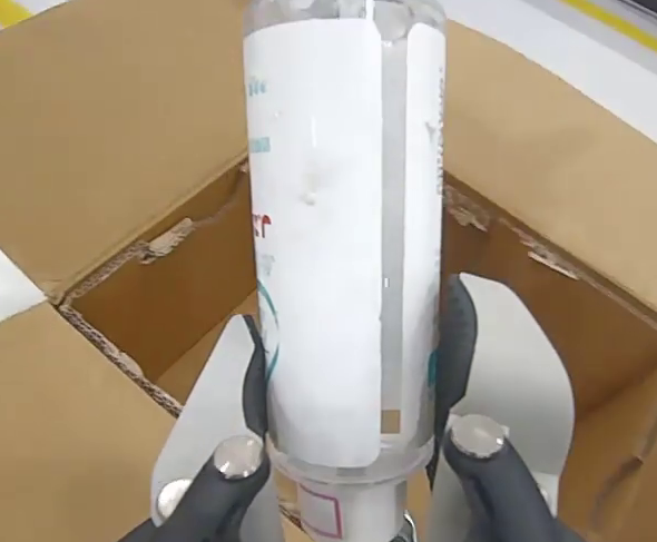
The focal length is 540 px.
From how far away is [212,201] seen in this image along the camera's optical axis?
1.163 ft

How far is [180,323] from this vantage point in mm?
406

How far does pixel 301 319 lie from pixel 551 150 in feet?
1.053

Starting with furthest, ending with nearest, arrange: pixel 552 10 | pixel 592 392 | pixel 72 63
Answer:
pixel 552 10, pixel 592 392, pixel 72 63

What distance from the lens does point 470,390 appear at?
89mm

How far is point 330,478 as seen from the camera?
0.106 m

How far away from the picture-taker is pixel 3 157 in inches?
11.30

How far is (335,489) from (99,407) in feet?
0.608

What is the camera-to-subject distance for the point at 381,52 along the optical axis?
89mm

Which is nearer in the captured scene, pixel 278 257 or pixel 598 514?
pixel 278 257

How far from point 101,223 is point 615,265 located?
12.08 inches

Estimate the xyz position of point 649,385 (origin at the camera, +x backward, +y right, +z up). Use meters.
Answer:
(-0.325, 0.204, -0.076)

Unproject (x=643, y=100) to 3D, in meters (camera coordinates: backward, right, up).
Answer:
(-1.764, 1.069, 0.574)

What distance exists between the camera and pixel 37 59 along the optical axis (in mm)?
299

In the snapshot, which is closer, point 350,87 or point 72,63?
point 350,87

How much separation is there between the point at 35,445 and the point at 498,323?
22.0cm

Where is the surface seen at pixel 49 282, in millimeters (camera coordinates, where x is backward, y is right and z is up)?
(-293, -145, -8)

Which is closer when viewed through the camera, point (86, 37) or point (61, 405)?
point (61, 405)

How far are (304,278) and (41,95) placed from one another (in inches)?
10.49

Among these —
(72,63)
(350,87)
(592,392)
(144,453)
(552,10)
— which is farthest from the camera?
(552,10)

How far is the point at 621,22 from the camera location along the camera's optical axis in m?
2.026

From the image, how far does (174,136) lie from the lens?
0.336 m

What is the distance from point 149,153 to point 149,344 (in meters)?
0.137
